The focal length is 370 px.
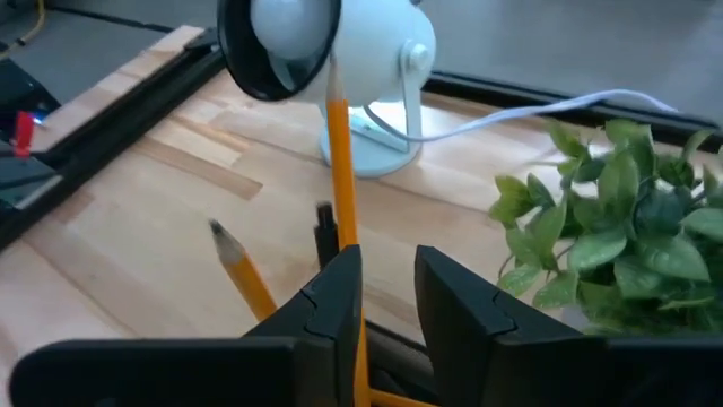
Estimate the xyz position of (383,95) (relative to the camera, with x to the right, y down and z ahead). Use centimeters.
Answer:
(1.8, -8.1, 28.5)

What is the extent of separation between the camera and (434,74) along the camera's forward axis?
0.405 meters

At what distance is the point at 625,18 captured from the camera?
1863 millimetres

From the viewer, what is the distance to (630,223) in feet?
0.461

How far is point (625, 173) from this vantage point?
0.449ft

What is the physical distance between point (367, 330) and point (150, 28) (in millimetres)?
3088

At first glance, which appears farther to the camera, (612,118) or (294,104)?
(294,104)

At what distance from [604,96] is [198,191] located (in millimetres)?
403

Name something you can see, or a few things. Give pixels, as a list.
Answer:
- orange pencil (340, 158)

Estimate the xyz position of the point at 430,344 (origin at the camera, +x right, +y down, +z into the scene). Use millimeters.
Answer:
(18, 36, 91)

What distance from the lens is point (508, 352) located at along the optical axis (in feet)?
0.184

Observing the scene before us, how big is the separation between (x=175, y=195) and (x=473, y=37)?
78.01 inches

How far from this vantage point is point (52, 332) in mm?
300

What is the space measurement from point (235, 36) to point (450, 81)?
0.745 ft

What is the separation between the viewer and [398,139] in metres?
0.344

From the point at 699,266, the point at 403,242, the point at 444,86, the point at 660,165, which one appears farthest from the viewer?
the point at 444,86

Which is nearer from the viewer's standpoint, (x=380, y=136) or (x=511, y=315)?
(x=511, y=315)

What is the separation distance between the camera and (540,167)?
324mm
